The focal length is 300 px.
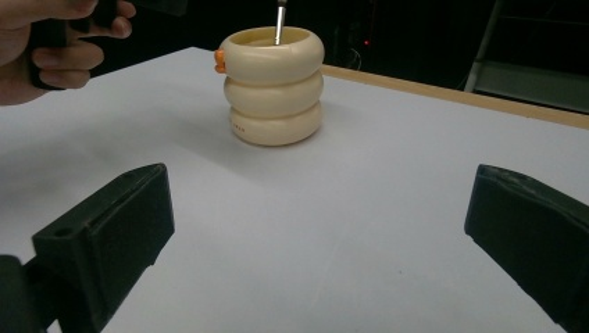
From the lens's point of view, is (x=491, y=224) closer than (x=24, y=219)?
Yes

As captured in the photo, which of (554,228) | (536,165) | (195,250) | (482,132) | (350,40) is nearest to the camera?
(554,228)

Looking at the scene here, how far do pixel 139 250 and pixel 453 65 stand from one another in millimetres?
1779

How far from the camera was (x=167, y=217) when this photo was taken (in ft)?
0.27

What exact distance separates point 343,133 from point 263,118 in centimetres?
9.3

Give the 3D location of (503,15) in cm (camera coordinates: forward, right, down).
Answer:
(130.8, 91.5, -65.7)

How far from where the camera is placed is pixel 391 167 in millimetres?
277

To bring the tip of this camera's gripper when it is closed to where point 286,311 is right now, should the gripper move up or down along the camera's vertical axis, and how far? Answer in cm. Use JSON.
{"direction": "down", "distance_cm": 7.6}

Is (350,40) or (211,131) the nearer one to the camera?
(211,131)

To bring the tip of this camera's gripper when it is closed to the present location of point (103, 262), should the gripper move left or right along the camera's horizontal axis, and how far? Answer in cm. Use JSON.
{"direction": "left", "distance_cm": 4.6}

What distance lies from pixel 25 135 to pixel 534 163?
0.54 metres

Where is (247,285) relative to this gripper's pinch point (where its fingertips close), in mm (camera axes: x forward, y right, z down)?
(73, -37, 67)

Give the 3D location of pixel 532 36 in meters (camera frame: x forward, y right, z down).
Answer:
(1.301, 1.036, -0.563)

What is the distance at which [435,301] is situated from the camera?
17.3cm

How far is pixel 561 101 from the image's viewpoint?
4.331 ft

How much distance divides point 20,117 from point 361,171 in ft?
1.41

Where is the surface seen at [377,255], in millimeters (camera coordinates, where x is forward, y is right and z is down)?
(200, 55, 60)

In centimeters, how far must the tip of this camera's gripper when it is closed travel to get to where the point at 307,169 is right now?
16.6

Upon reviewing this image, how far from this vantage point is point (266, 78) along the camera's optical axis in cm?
26.2

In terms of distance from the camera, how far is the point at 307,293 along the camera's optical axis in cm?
18.0

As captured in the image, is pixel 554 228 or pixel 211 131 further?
pixel 211 131

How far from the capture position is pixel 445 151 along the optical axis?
0.29 meters

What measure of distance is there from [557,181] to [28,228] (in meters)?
0.43

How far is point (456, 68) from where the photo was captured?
5.023 feet

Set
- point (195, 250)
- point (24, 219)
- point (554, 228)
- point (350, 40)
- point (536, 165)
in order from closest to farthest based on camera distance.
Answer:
1. point (554, 228)
2. point (195, 250)
3. point (24, 219)
4. point (536, 165)
5. point (350, 40)

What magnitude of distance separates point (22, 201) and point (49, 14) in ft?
0.52

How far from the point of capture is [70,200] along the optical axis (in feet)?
0.83
